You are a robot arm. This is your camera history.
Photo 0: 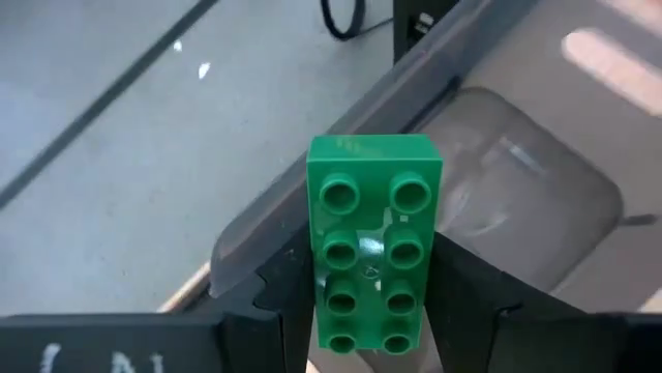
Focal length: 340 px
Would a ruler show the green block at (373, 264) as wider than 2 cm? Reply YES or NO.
YES
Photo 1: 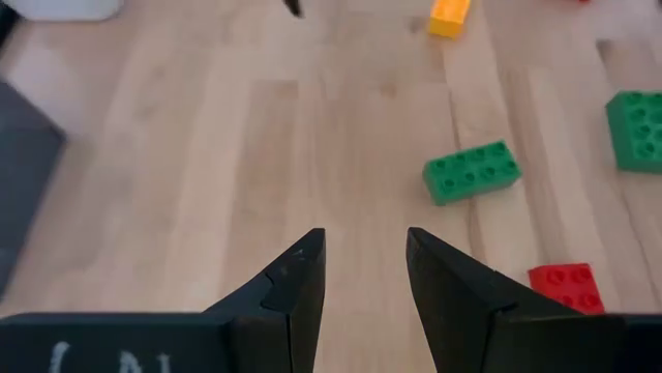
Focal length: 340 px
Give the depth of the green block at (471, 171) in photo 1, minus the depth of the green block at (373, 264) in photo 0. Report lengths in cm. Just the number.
15.9
